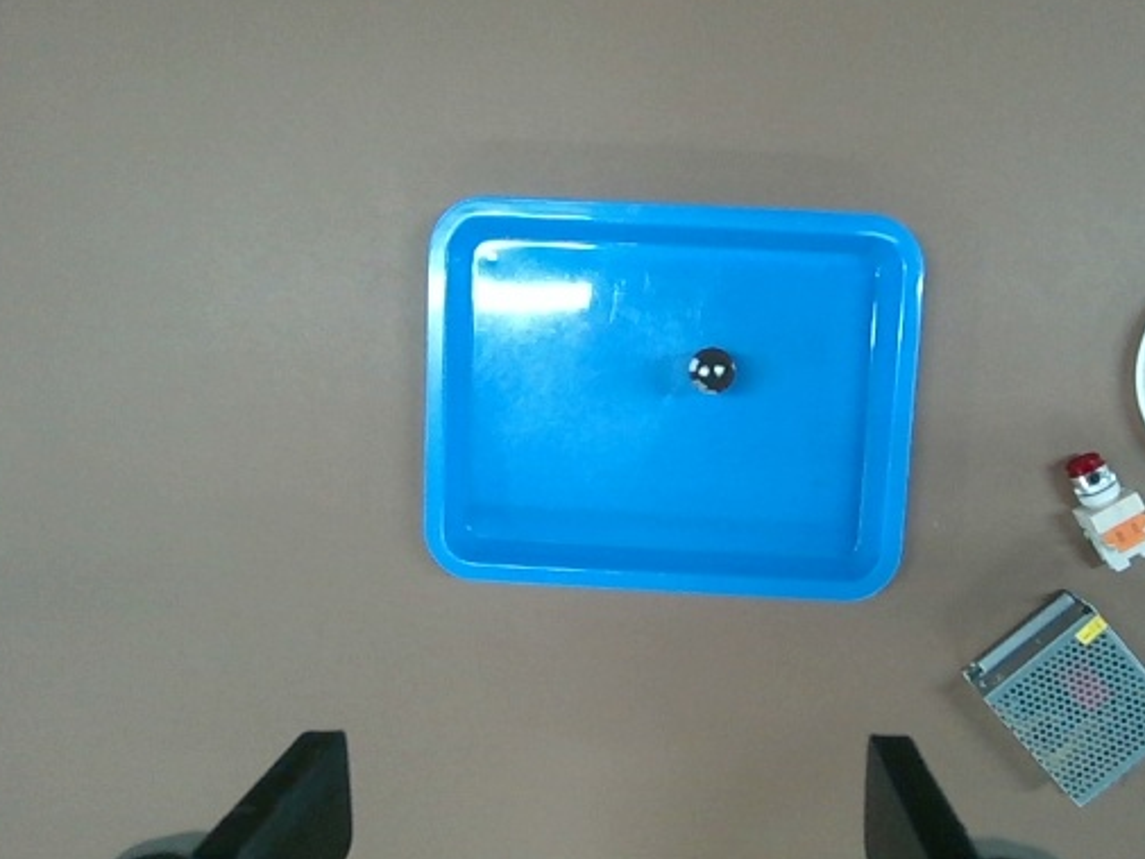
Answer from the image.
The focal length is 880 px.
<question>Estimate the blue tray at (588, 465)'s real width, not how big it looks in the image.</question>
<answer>About 33.6 cm, judging by the image.</answer>
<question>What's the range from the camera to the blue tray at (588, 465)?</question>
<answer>I'd say 63.8 cm.</answer>
